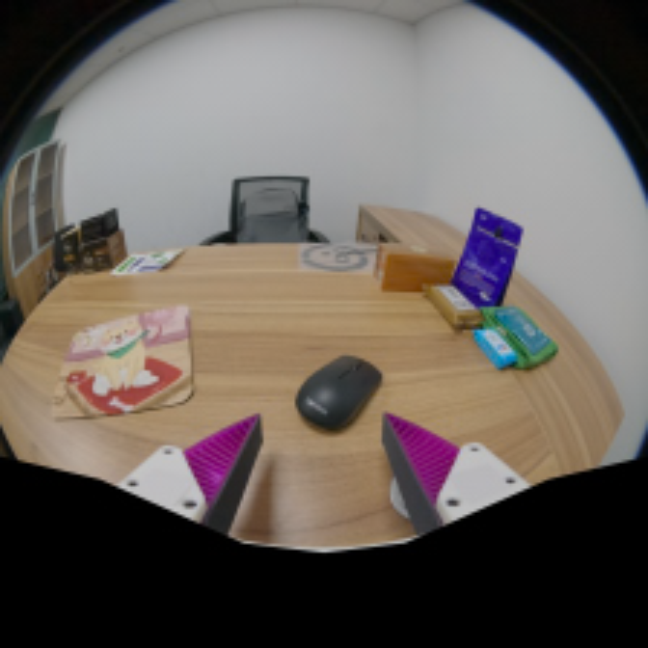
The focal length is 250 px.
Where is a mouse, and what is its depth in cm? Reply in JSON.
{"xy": [337, 391], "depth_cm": 23.5}
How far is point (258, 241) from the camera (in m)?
1.12
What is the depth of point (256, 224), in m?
1.12
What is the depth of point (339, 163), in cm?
146.2
